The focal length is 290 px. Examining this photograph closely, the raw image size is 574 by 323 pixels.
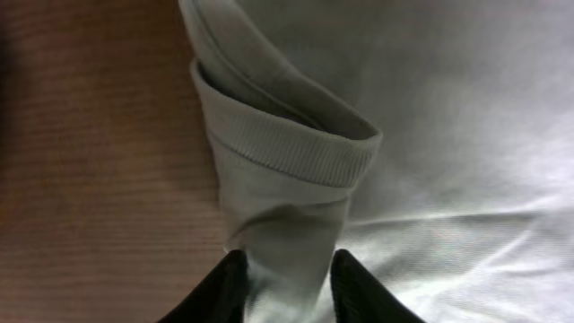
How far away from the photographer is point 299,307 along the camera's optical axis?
115 millimetres

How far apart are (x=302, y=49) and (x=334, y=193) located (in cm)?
4.7

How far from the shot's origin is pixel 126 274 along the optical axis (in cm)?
13.1

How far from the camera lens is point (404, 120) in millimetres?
90

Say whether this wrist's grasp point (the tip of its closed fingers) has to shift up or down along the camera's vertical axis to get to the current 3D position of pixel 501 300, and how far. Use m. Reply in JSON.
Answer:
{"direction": "down", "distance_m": 0.018}

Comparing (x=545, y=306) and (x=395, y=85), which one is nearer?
(x=395, y=85)

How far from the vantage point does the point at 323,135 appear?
9.2 centimetres

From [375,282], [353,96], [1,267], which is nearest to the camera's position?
[375,282]

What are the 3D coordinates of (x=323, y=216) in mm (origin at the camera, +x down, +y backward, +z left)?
(20, -104, -12)

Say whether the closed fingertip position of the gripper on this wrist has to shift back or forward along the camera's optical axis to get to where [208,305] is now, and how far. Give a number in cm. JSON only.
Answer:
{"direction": "back", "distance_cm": 3.5}

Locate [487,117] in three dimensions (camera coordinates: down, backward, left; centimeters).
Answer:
(-1.3, -8.7, -6.0)

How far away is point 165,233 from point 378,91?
0.099 metres

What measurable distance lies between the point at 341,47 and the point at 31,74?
0.111m

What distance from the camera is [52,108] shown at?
0.108 meters

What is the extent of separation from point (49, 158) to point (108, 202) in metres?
0.029

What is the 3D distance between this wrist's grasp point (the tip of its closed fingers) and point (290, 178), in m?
0.028

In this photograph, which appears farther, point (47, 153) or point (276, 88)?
point (47, 153)

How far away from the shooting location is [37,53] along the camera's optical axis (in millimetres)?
102

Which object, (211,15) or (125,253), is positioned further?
(125,253)

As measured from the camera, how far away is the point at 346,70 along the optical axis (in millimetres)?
88

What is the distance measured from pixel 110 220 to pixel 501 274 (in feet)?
0.506

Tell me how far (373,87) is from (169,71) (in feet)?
0.219

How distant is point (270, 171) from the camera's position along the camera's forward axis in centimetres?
9.7

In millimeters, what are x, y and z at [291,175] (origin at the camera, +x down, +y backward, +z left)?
(5, -96, -1)

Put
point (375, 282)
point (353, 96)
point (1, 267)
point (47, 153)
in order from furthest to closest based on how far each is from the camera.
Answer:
point (1, 267), point (47, 153), point (353, 96), point (375, 282)

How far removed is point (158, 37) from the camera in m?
0.094

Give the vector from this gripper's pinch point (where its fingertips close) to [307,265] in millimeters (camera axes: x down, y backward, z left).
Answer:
(5, -13, -8)
